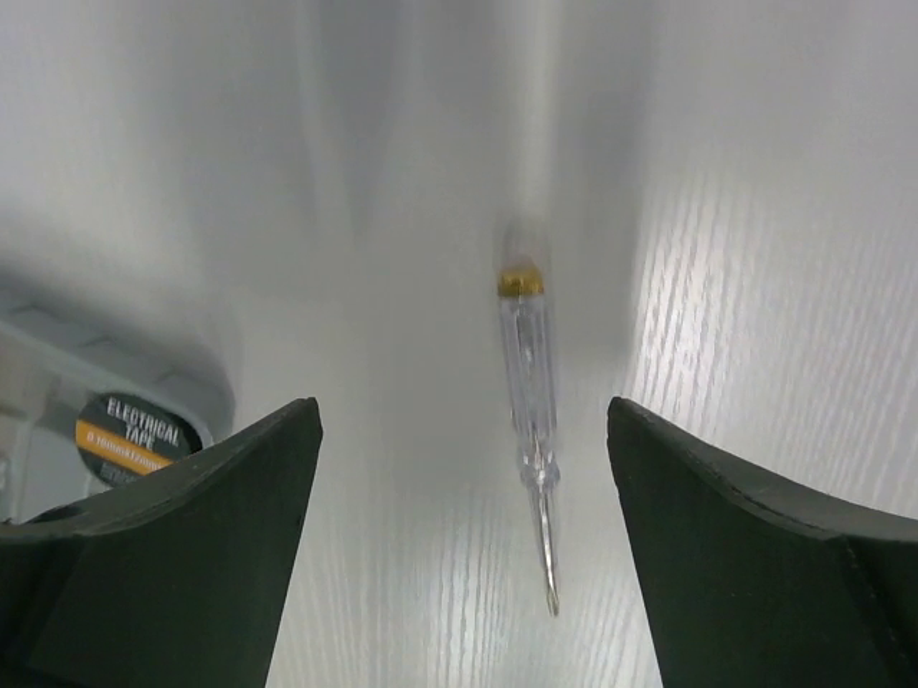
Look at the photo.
Prompt: When the screwdriver at (525, 380) and the tape roll at (132, 433) are slid together sideways, which edge of the tape roll at (132, 433) makes contact, right or left?
Response: Right

Prompt: If the camera swivels sideways, in which direction, left or right, is the tape roll at (132, 433) lost before it is ever centred?
Response: Right

